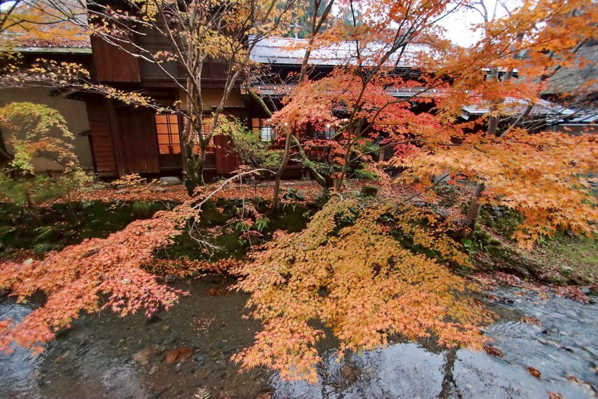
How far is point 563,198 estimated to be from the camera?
140 inches

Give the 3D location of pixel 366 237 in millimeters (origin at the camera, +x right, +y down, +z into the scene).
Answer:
(1544, 865, 5930)

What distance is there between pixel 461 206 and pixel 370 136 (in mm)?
4700

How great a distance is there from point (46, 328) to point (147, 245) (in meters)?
1.91

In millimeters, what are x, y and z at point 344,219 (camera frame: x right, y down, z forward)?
(1398, 611, 8000)

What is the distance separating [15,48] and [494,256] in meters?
18.3

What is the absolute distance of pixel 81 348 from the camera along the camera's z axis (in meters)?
5.40

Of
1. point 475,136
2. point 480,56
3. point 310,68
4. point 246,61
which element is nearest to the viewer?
point 480,56

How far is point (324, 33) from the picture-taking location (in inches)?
222

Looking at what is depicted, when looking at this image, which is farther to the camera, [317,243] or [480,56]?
[317,243]

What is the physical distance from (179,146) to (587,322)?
1435cm

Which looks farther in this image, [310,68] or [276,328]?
[310,68]

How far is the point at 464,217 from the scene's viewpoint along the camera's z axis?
8742 millimetres

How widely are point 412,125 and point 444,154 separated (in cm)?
241

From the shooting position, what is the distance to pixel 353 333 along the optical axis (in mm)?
4070

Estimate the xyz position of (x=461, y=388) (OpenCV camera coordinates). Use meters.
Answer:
(3.02, 3.51, 4.80)

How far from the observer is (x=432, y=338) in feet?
19.0

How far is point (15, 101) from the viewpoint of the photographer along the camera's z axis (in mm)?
10641

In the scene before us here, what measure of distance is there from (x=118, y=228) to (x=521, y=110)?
42.7ft

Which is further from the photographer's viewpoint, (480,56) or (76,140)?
(76,140)

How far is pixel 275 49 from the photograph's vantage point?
1186 cm

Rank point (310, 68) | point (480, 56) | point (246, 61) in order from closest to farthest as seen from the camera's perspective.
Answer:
point (480, 56) < point (246, 61) < point (310, 68)

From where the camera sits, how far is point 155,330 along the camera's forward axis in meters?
5.82
